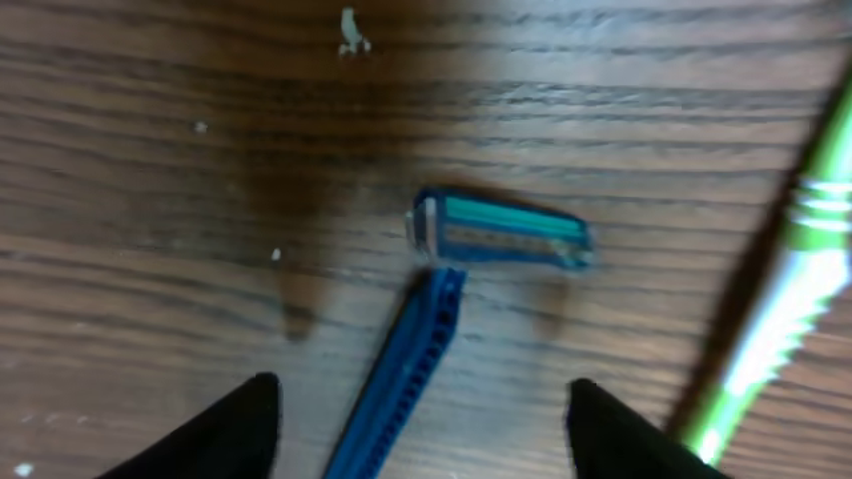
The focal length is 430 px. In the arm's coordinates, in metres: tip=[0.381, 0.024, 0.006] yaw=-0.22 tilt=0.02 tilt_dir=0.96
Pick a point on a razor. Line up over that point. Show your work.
Razor: at (499, 229)
Spot straight below the gripper: (424, 371)
Error right in the picture ≈ 0.016 m
Error up in the picture ≈ 0.035 m
Picture right, in the arm's axes = (cos(yaw), sin(yaw)) = (cos(-0.22), sin(-0.22)) = (0.976, -0.218)
Picture up, in the arm's axes = (-sin(yaw), cos(yaw)) = (0.218, 0.976)
Move = error right × picture right + error up × picture up = 0.016 × (0.976, -0.218) + 0.035 × (0.218, 0.976) = (0.023, 0.031) m
Target = tip + move = (0.381, 0.024) + (0.023, 0.031) = (0.404, 0.055) m
Length of the move = √(0.023² + 0.031²) = 0.039 m
Already lined up (within 0.02 m)? 0.039 ≥ 0.02, so no
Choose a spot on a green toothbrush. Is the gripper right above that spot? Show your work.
Green toothbrush: at (782, 309)
Spot straight below the gripper: (424, 371)
Error right in the picture ≈ 0.079 m
Error up in the picture ≈ 0.018 m
Picture right, in the arm's axes = (cos(yaw), sin(yaw)) = (cos(-0.22), sin(-0.22)) = (0.976, -0.218)
Picture up, in the arm's axes = (-sin(yaw), cos(yaw)) = (0.218, 0.976)
Move = error right × picture right + error up × picture up = 0.079 × (0.976, -0.218) + 0.018 × (0.218, 0.976) = (0.081, 0.000) m
Target = tip + move = (0.381, 0.024) + (0.081, 0.000) = (0.462, 0.024) m
Length of the move = √(0.081² + 0.000²) = 0.081 m
Lined up (within 0.02 m)? 0.081 ≥ 0.02, so no
